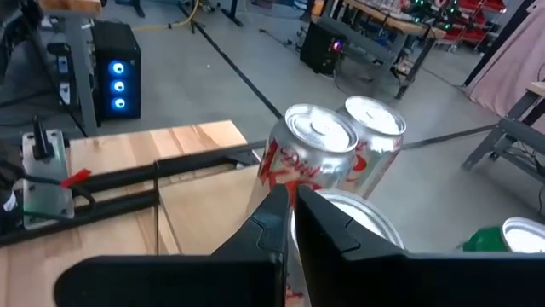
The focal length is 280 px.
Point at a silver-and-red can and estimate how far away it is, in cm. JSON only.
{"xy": [379, 124], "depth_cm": 22.1}
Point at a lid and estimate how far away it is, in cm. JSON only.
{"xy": [317, 124], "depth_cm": 19.5}
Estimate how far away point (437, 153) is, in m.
2.48
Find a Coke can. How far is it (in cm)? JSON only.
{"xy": [309, 154], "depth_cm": 17.8}
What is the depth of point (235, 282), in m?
0.04
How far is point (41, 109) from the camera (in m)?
1.37
